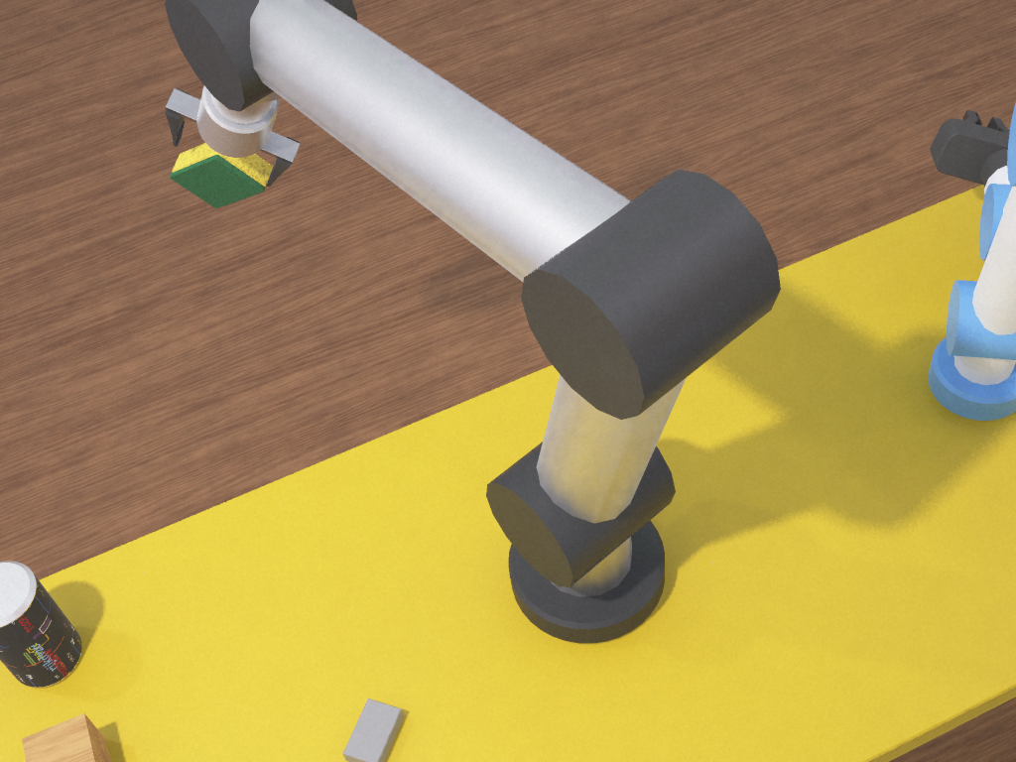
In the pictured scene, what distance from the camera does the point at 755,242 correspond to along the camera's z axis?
0.785 metres

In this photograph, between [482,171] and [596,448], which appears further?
[596,448]

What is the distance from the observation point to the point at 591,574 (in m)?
1.138

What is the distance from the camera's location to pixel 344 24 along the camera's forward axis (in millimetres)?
1005

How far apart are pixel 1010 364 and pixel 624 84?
1.609 meters

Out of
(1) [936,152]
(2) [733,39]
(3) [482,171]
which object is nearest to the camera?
(3) [482,171]

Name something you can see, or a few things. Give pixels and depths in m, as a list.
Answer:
- can [34,630]: 1.136 m
- block [373,732]: 1.127 m

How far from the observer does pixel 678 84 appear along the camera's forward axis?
2.710 m

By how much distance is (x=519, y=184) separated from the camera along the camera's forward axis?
0.845 m

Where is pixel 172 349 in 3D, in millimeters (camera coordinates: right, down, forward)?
(-610, -57, 2390)

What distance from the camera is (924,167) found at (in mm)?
2496

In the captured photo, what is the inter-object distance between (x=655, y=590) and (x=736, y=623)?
8.0 centimetres

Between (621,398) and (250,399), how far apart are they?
159.5 centimetres

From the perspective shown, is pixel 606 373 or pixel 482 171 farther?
pixel 482 171

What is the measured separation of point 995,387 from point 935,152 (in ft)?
0.819

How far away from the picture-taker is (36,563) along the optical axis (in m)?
2.132

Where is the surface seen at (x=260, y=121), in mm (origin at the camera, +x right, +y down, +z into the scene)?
(-231, -242, 1226)

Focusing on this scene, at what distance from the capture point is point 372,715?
3.728 feet
